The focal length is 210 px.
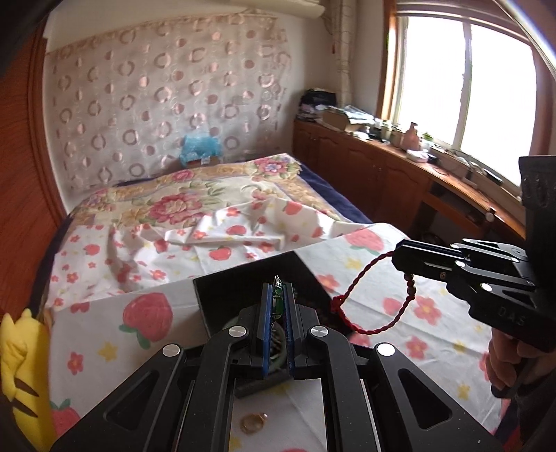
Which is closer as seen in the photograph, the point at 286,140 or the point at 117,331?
the point at 117,331

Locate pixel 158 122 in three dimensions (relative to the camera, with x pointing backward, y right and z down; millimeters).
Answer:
(-1439, -1024, -984)

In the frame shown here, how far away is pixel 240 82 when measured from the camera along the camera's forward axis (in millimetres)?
1536

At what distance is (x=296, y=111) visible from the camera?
6.433 feet

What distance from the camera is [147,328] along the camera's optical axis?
0.705ft

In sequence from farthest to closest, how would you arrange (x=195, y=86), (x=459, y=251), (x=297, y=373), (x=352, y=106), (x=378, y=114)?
(x=352, y=106) > (x=378, y=114) > (x=195, y=86) > (x=459, y=251) > (x=297, y=373)

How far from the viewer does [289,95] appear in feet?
5.923

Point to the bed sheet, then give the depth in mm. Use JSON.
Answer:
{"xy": [364, 250], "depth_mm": 360}

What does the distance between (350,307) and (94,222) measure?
1083 millimetres

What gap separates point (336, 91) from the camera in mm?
1725

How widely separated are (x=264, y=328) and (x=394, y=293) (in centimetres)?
28.0

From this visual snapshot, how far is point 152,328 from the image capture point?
0.217 metres

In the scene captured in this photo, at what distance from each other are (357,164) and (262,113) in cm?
102.4

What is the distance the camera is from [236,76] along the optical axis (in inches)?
58.46

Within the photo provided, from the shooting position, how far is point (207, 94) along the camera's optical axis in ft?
4.931

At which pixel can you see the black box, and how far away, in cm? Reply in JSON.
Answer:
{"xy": [243, 281], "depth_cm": 24.7}

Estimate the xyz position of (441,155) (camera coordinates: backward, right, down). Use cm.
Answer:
(-112.6, 117.9, -58.2)

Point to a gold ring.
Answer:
[252, 422]

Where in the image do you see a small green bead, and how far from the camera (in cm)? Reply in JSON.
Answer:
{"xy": [278, 302], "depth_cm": 11.4}

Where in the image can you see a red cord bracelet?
(364, 306)

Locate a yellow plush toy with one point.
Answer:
(21,364)

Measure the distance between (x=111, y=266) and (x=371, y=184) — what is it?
1604mm

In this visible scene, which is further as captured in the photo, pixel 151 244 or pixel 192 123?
pixel 192 123
